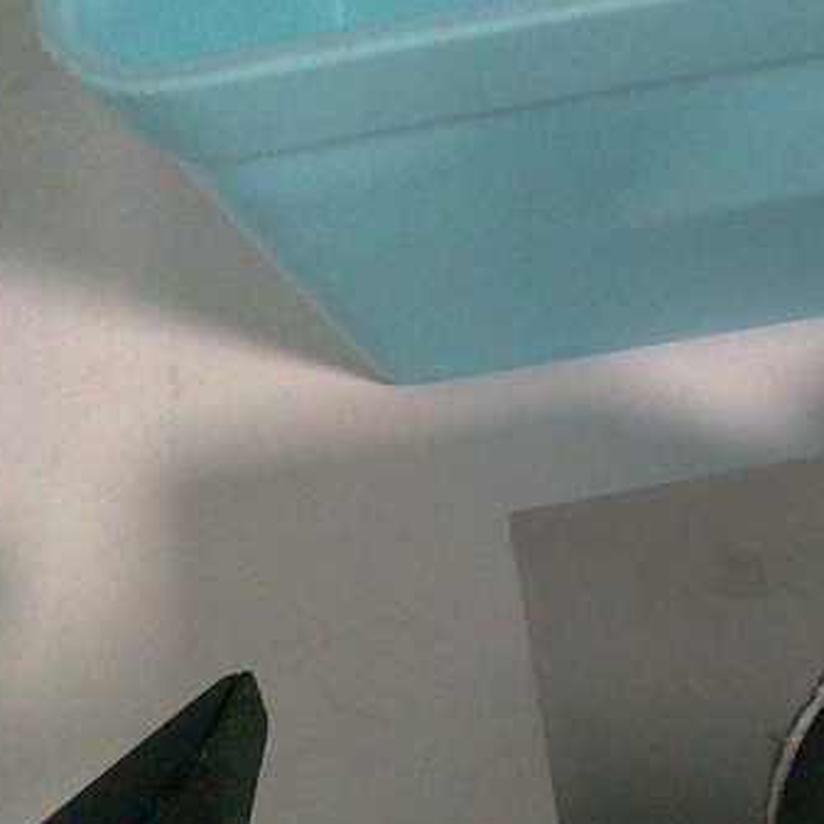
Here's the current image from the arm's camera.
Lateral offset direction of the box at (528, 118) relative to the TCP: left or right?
Left.
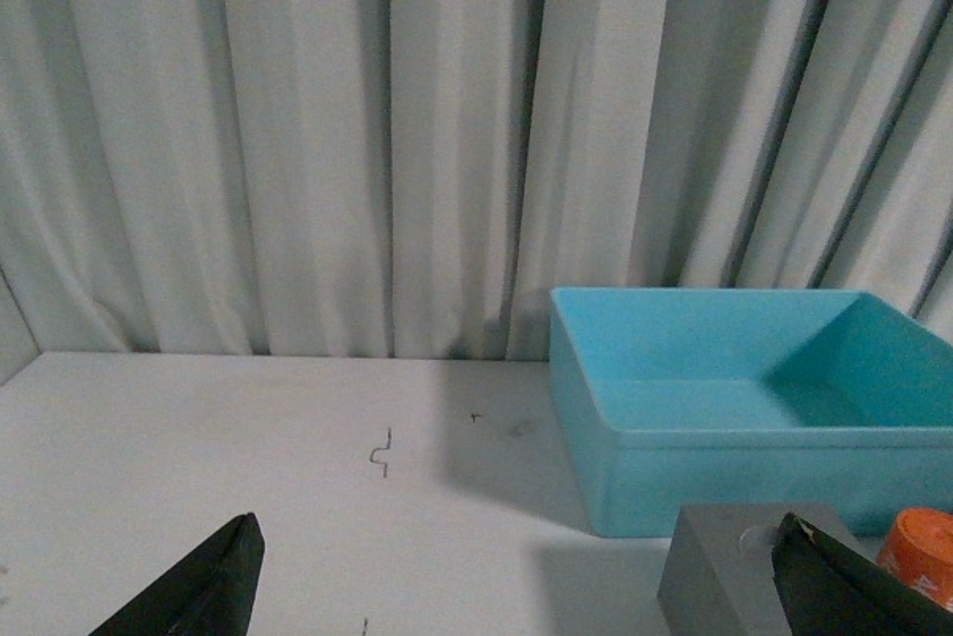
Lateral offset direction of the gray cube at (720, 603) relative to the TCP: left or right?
Right.
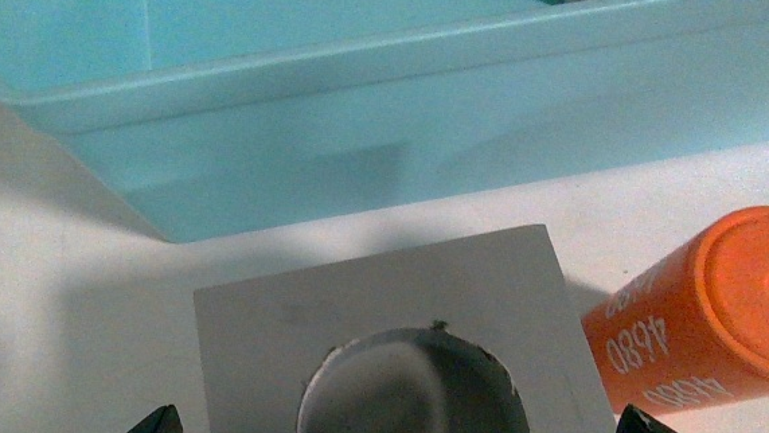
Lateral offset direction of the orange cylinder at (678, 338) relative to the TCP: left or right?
Right.
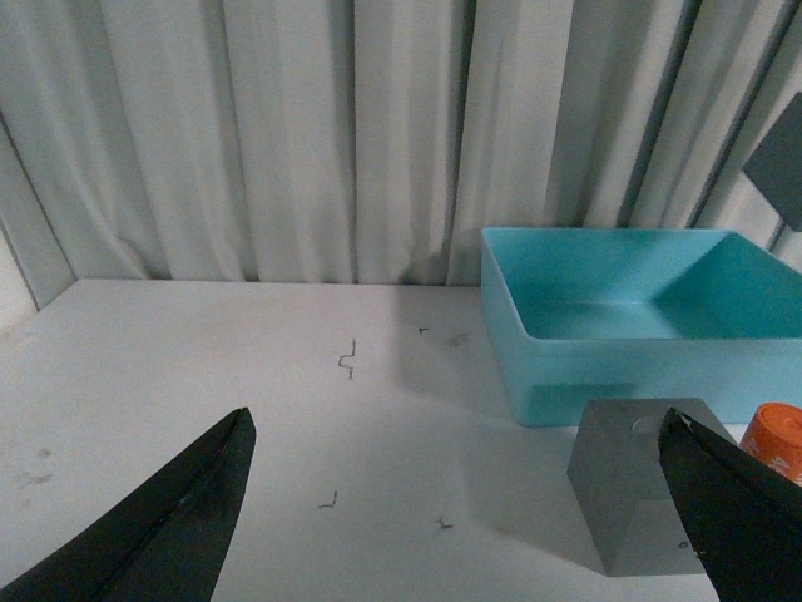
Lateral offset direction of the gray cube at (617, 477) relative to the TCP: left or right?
Right.
